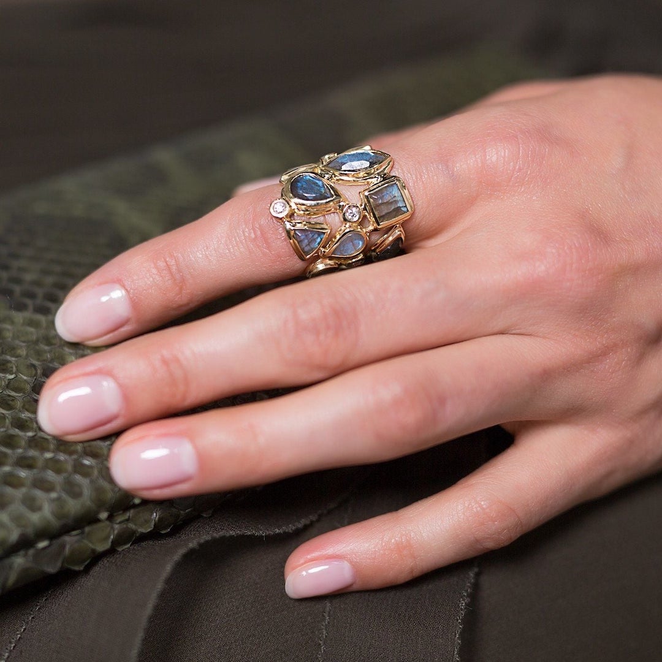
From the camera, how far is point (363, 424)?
0.156 m
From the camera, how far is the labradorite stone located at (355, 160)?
0.171 m
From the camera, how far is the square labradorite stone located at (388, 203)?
0.168 m
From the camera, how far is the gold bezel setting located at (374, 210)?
0.168 m
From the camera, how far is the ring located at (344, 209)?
0.166 m
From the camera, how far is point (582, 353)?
0.168 m
